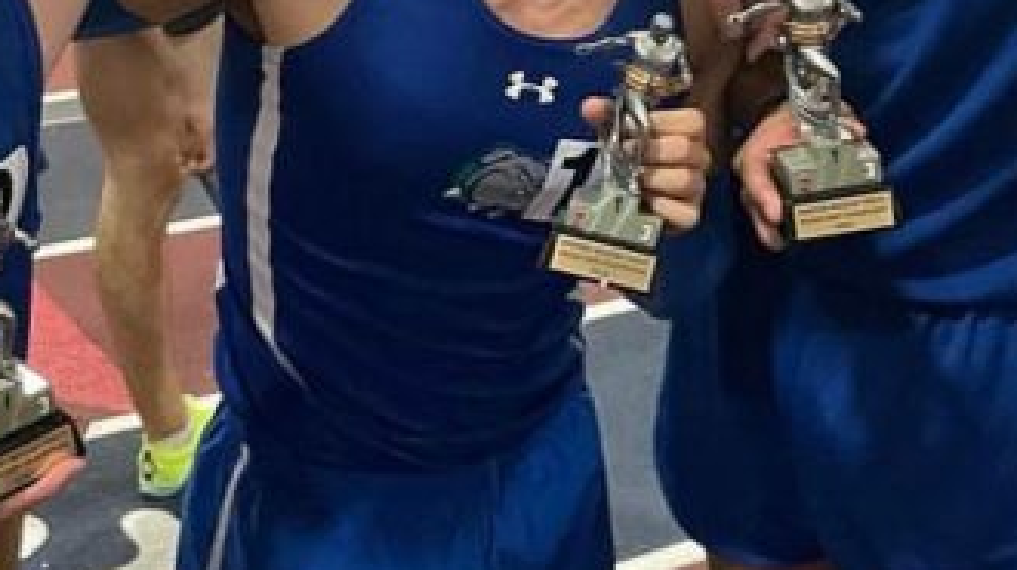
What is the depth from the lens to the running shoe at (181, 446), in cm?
492.2
